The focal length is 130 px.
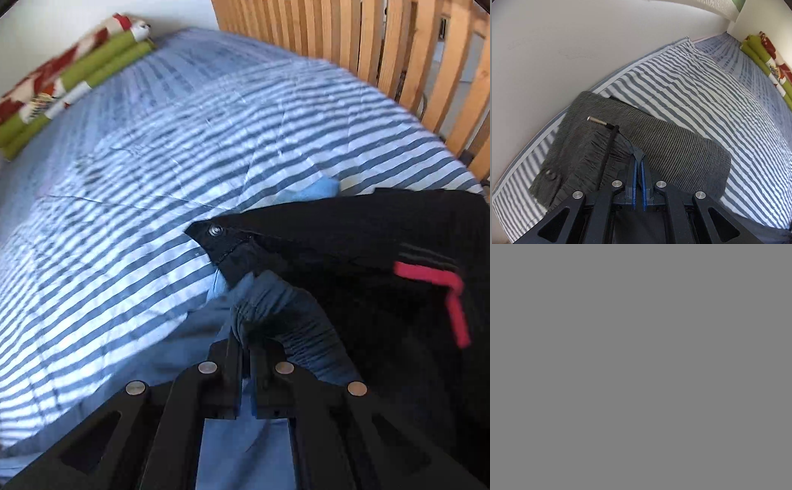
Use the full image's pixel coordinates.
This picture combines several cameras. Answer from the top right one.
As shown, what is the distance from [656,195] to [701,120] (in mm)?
259

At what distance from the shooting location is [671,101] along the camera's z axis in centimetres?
29.6

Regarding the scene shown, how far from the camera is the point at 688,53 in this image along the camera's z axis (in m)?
0.415

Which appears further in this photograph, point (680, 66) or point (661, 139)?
point (680, 66)

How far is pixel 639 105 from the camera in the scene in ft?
0.920

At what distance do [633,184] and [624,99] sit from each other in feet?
0.759

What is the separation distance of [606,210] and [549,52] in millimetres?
231

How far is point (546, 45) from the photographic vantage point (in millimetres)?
131

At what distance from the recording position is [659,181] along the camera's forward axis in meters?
0.077

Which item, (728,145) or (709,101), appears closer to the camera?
(728,145)

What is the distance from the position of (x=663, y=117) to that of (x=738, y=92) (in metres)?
0.349

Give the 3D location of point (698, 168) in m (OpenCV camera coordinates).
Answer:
(0.073, 0.060, 0.145)

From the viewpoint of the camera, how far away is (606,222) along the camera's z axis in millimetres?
42

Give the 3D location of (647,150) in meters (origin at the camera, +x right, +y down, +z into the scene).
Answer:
(0.006, 0.033, 0.143)

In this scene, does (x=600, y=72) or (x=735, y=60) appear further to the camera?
(x=735, y=60)

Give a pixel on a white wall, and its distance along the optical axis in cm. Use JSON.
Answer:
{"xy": [545, 56], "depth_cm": 14.4}

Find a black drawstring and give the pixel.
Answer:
[607, 147]

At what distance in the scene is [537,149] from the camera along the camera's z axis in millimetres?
198

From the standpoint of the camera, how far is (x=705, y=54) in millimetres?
451
